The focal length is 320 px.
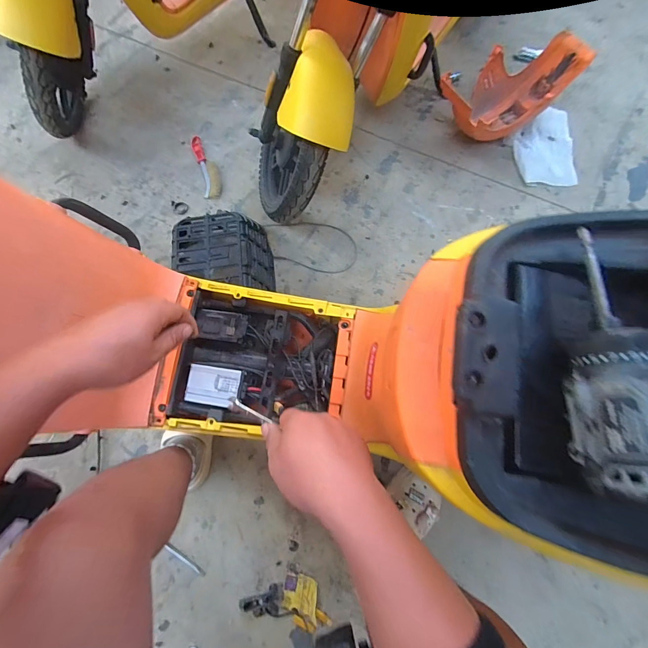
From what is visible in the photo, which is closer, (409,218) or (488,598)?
(488,598)

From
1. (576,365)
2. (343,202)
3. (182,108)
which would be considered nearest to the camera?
(576,365)

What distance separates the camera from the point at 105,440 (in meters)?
0.771

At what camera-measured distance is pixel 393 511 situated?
255 millimetres

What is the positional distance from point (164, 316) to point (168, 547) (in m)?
0.658

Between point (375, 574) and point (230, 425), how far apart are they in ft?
1.274

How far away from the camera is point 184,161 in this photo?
1037mm

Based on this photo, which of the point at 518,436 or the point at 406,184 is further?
the point at 406,184

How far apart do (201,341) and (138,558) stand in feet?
1.184

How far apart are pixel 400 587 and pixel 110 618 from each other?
0.897ft

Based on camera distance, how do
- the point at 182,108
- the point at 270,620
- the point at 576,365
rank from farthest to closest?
the point at 182,108
the point at 270,620
the point at 576,365

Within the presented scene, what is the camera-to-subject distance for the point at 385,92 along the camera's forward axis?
2.736ft

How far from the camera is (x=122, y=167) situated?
103.6 cm

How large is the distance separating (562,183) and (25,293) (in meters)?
1.376

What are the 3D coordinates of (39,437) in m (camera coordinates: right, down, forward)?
(-0.388, 0.155, 0.441)

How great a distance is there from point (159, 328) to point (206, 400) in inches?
11.54

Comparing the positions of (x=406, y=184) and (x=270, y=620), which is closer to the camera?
(x=270, y=620)

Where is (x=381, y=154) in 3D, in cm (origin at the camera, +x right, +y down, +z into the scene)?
(19.1, -56.3, 107.4)

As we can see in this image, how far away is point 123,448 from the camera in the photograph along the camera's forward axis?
77.5 cm

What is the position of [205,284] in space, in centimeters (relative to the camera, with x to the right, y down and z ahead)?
(-22.8, -7.7, 62.4)

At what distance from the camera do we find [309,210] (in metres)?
0.997

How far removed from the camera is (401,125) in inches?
43.56

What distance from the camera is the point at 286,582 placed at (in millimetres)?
698
